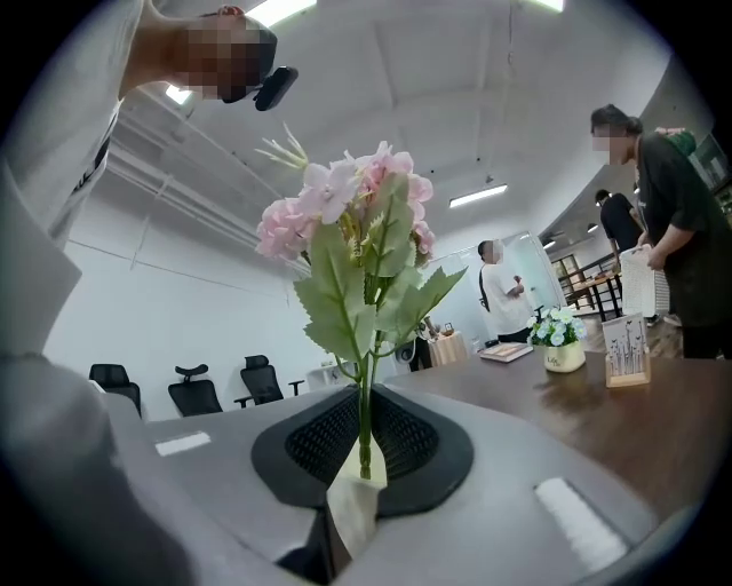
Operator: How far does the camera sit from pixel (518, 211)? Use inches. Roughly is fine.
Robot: Estimated at 127 inches.
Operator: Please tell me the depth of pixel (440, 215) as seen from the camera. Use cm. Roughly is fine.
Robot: I'd say 389 centimetres.
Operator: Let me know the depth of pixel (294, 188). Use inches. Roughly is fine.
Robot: 100 inches or so.
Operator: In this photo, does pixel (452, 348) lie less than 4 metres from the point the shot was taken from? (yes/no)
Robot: yes
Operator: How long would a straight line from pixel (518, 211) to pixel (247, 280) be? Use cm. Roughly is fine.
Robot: It comes to 605 centimetres.
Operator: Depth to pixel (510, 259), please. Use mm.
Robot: About 3168 millimetres from the camera.
